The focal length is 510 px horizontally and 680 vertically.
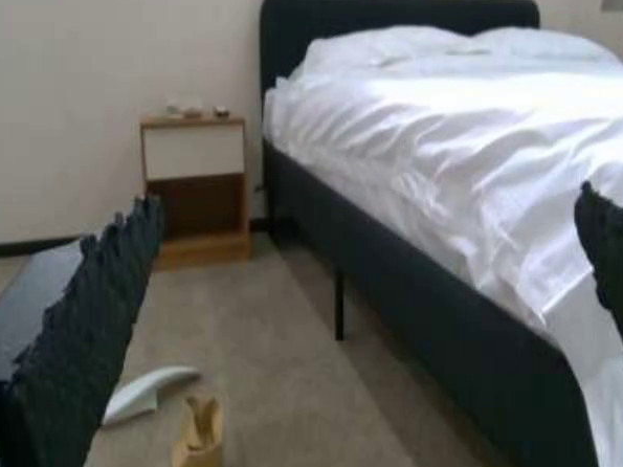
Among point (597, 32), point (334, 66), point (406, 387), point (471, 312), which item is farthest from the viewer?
point (597, 32)

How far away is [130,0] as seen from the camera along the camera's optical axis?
6.902ft

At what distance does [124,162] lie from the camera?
2212 mm

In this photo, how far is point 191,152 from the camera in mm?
1932

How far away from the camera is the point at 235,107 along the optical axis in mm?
2298

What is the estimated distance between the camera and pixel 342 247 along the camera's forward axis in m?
1.370

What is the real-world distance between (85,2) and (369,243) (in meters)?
1.554

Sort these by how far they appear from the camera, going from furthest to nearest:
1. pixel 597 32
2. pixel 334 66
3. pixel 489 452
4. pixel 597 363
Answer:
1. pixel 597 32
2. pixel 334 66
3. pixel 489 452
4. pixel 597 363

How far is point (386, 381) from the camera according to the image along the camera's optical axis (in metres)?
1.287

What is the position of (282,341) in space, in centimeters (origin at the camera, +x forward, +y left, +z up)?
(148.5, 8.4, -23.5)

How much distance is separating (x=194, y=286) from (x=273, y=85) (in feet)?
2.648

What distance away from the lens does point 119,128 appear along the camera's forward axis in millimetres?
2181

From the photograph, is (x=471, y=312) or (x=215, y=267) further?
(x=215, y=267)

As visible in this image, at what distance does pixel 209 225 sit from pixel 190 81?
502 mm

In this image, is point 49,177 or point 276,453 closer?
point 276,453

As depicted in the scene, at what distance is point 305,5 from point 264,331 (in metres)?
1.202

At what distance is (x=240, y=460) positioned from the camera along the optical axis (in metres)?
1.050

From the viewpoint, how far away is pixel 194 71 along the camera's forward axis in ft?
7.293

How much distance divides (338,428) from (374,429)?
3.10 inches

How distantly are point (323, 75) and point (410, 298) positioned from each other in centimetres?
90.6

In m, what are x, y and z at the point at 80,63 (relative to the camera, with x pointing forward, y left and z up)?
(2.097, 0.944, 0.523)

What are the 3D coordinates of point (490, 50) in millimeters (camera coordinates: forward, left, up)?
(2025, -729, 558)

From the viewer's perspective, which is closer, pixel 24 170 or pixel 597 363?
pixel 597 363
